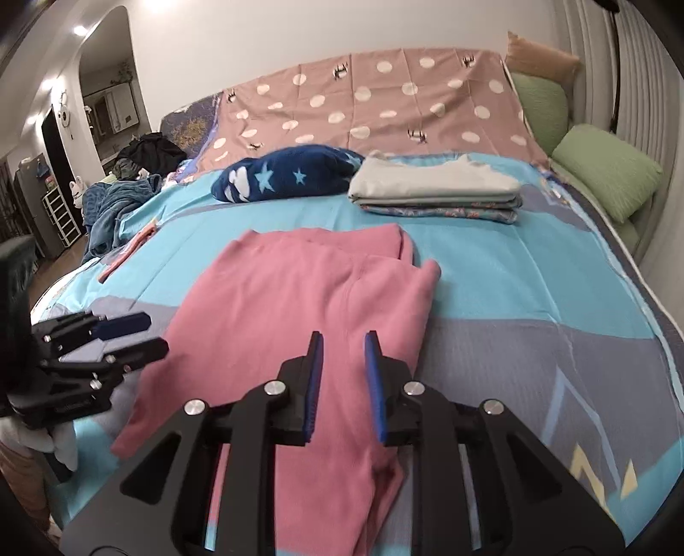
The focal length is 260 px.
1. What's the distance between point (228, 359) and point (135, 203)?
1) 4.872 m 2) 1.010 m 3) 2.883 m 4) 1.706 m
2
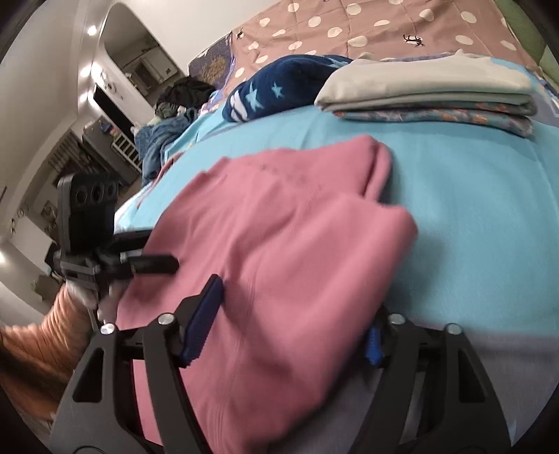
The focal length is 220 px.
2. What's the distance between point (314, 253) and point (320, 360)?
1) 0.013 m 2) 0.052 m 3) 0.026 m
2
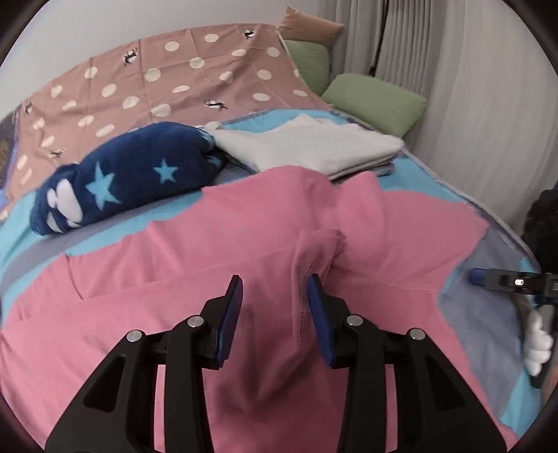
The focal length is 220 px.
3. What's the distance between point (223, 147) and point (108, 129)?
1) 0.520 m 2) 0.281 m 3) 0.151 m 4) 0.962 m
1
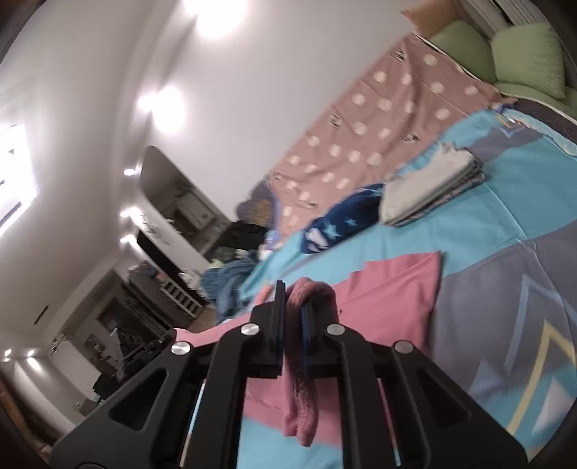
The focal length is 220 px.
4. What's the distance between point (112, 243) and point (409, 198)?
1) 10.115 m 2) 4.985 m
2
